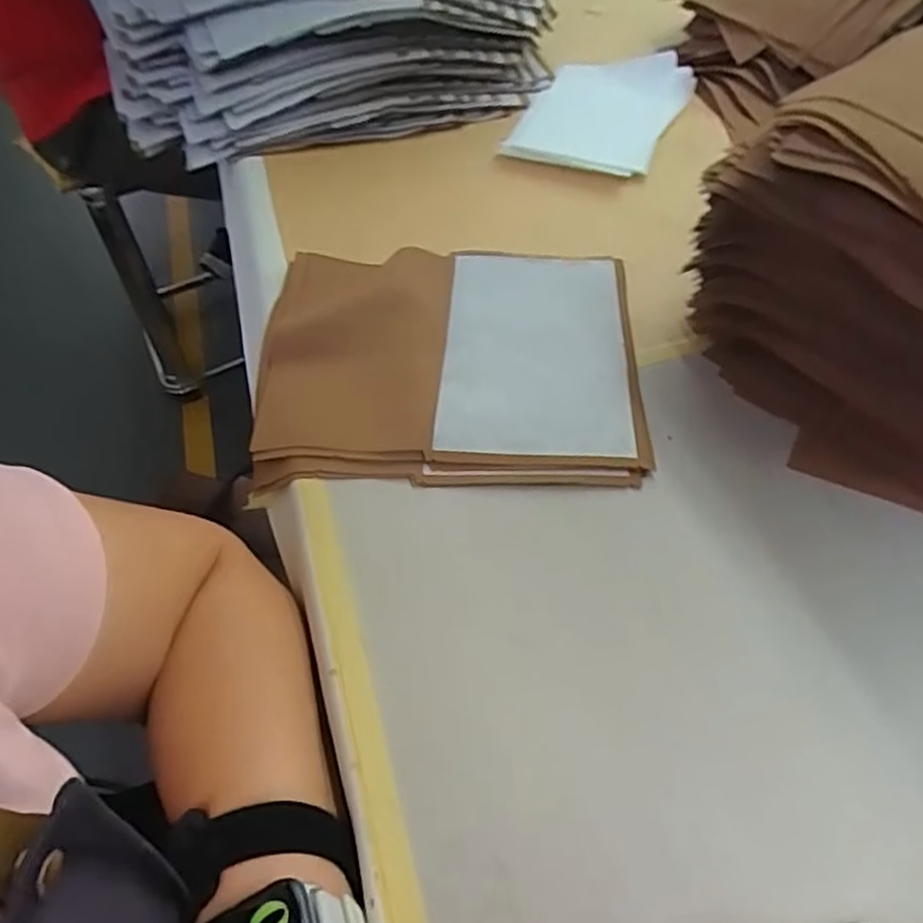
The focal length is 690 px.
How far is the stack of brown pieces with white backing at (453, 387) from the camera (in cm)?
43.1
